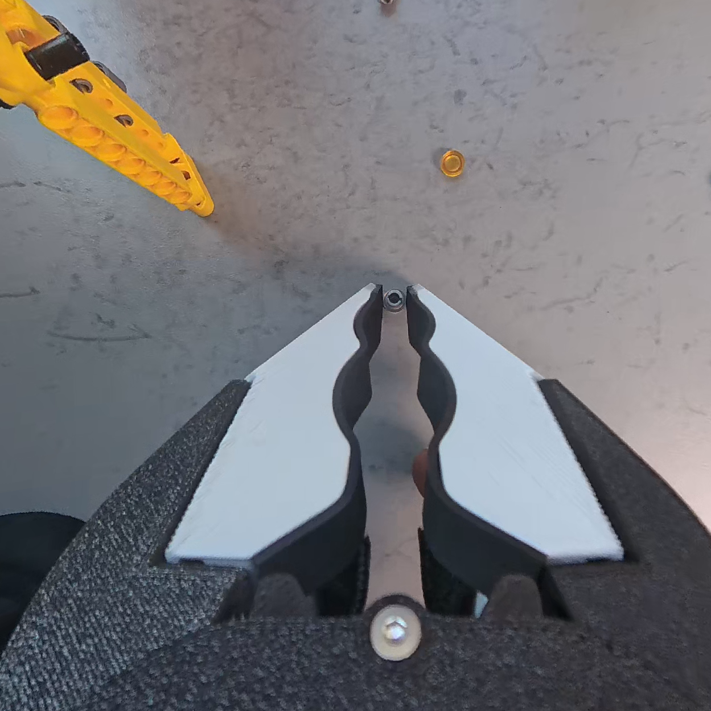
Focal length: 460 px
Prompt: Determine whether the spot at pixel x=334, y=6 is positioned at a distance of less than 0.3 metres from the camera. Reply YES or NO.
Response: YES

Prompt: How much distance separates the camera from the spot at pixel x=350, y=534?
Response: around 0.075 metres

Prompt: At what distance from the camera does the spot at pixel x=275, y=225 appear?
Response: around 0.159 metres

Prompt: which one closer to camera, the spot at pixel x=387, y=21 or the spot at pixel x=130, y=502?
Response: the spot at pixel x=130, y=502

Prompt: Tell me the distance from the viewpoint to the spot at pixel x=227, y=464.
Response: around 0.080 metres

